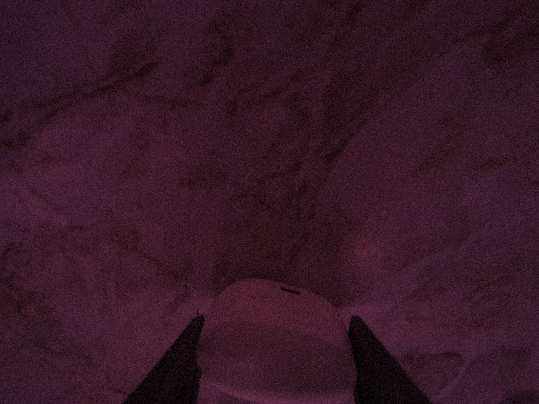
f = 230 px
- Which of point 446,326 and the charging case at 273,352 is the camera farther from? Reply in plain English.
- Point 446,326 is farther.
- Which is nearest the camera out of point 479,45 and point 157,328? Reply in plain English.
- Point 479,45 is nearer.
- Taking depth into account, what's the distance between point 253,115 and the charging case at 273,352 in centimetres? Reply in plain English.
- ~7.8cm
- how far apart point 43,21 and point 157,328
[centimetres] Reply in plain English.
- 12.8cm or so.
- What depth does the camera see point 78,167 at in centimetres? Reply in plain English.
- Maybe 9.5cm.
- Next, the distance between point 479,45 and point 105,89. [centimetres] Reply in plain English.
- 12.9cm or so.
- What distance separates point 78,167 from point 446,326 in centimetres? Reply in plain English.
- I'd say 17.5cm.
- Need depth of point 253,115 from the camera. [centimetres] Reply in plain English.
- It's 8.3cm away.
